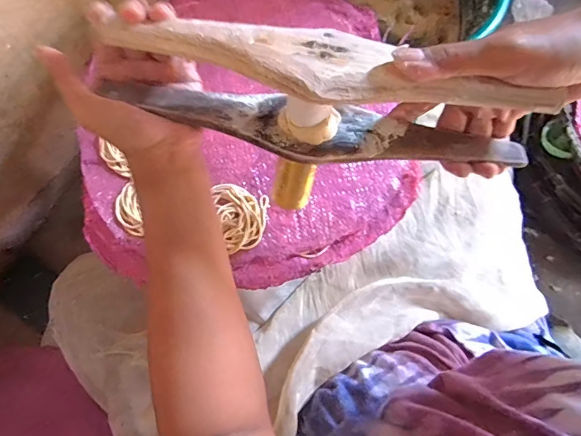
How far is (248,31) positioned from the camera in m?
0.276

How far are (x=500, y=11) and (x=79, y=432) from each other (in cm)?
87.2

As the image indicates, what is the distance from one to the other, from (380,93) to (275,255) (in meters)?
0.204

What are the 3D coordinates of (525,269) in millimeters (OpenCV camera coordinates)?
(304, 66, 607)

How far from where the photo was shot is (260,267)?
16.59 inches

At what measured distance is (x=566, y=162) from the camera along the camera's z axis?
0.667 m

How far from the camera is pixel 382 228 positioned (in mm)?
444

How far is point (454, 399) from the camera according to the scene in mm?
363

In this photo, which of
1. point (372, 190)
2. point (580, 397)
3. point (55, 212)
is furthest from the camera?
point (55, 212)

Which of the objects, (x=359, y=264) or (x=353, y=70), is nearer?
(x=353, y=70)

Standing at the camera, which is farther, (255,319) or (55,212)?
(55,212)

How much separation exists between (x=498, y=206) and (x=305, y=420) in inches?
14.84

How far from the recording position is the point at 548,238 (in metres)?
0.741

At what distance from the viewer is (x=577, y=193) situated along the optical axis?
2.179ft

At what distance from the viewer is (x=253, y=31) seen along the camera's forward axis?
0.902 ft

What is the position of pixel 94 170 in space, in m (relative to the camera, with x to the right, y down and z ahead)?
(-0.207, -0.050, 0.435)

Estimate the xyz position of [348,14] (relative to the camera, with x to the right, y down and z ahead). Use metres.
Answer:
(0.067, -0.247, 0.526)

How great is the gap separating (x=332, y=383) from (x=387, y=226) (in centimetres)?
16.6

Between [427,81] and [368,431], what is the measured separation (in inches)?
10.93

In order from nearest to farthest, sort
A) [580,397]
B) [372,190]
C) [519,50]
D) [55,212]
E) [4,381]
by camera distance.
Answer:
[519,50], [580,397], [372,190], [4,381], [55,212]

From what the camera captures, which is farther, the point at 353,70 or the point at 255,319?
the point at 255,319

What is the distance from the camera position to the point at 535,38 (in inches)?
10.27

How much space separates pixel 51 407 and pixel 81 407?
0.038 meters
